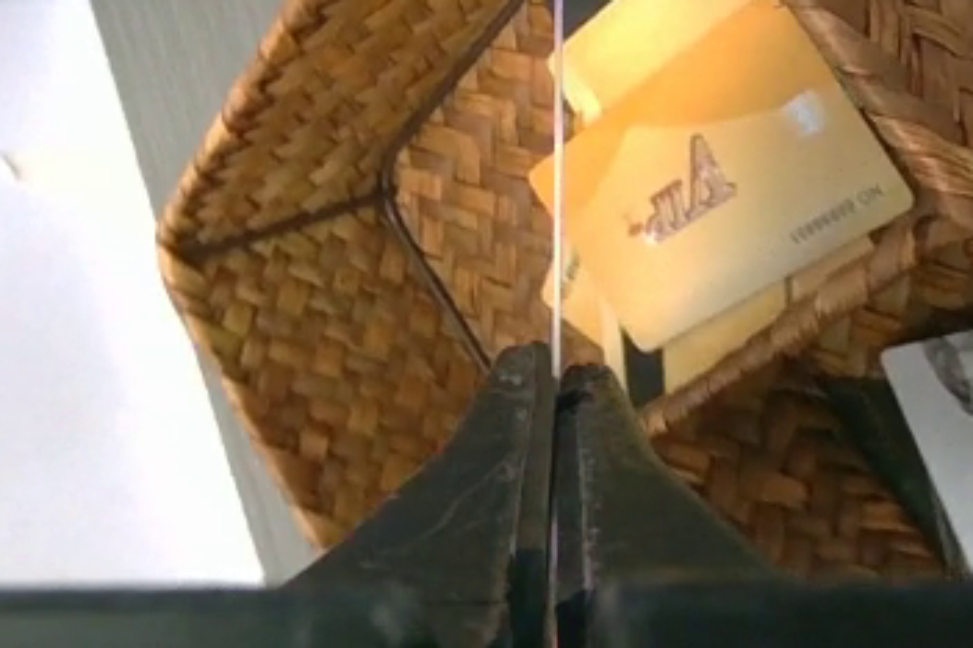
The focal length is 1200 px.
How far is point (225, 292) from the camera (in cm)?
30.4
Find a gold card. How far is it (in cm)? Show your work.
Location: (733, 175)
Edges: (646, 82), (778, 280)
Size in pixels = √((778 − 646)² + (280 − 82)²) = 238 px
Physical size ≈ 5.3 cm
Distance = focal length × physical size ÷ size in pixels = 1200 × 5.3 ÷ 238 = 26.7 cm
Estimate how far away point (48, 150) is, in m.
0.470
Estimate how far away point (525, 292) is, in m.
0.325
